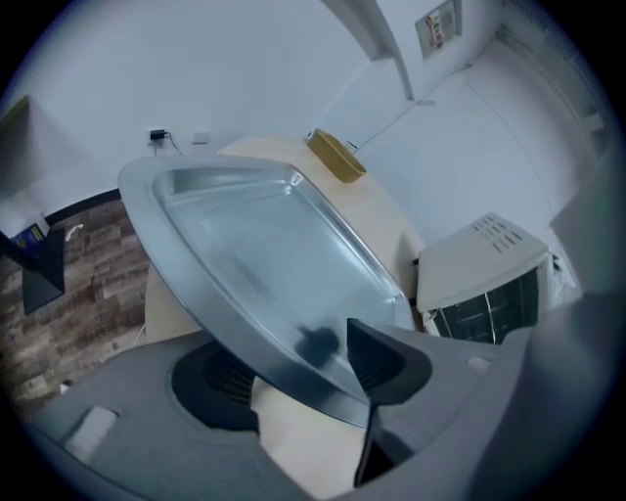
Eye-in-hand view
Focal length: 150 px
measured depth of point 312,216 (millimetres) = 198
measured depth of point 271,201 (millimetres) = 165
measured depth of point 342,345 (millimetres) = 123
measured depth of point 336,257 (millimetres) = 188
